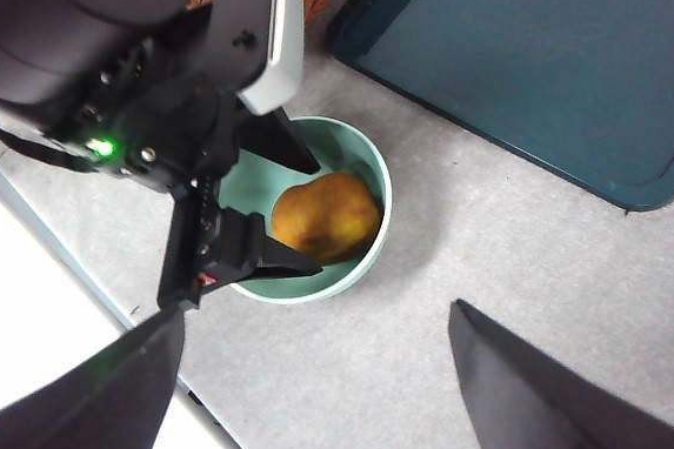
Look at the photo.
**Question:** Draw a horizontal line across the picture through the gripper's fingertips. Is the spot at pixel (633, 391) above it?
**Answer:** No.

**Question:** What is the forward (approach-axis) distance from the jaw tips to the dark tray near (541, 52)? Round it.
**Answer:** 0.27 m.

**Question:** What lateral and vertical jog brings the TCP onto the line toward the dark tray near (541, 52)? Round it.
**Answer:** 0.15 m right, then 0.03 m up.

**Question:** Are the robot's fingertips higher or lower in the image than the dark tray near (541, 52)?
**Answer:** Lower.

